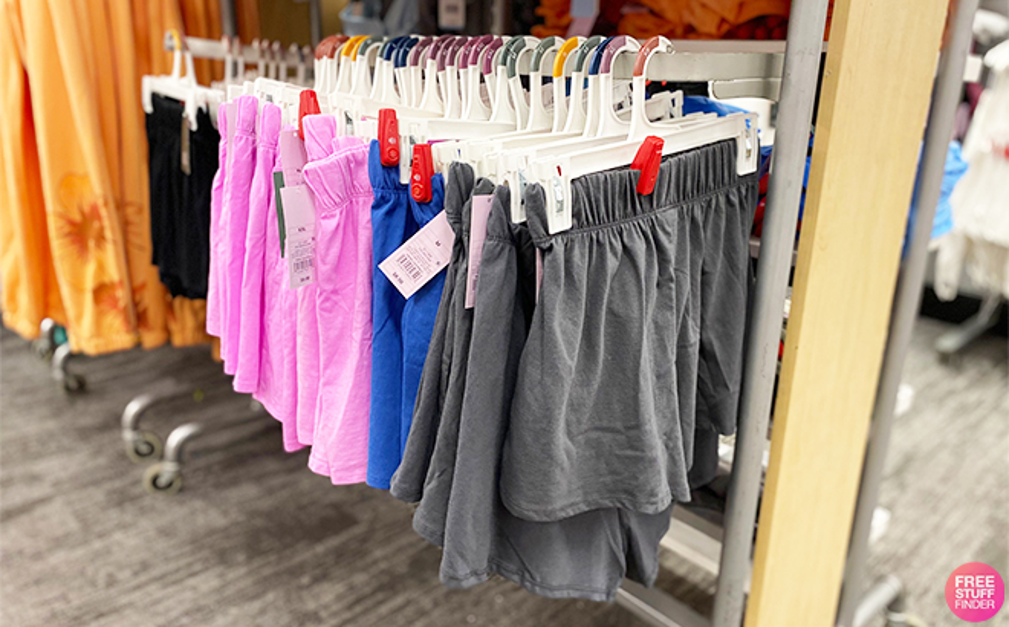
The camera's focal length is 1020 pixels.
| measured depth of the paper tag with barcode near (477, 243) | 111 cm. |
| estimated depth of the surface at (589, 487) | 118 cm. |
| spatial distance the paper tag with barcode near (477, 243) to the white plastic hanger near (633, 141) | 23 cm. |
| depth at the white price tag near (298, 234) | 130 cm. |
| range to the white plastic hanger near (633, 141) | 119 cm. |
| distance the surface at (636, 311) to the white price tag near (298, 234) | 45 cm. |
